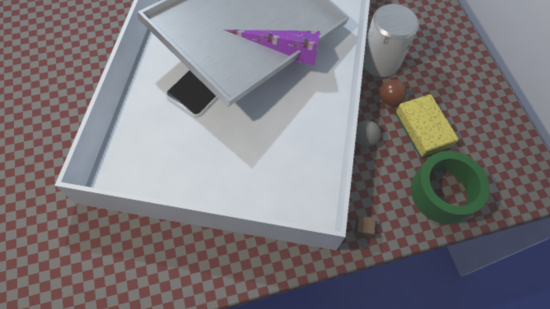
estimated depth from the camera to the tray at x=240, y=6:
75.3 centimetres
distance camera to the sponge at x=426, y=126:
71.1 centimetres
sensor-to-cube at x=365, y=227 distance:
64.1 centimetres
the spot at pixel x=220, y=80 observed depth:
67.2 centimetres
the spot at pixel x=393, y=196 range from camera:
69.0 centimetres
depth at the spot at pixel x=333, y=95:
76.4 centimetres
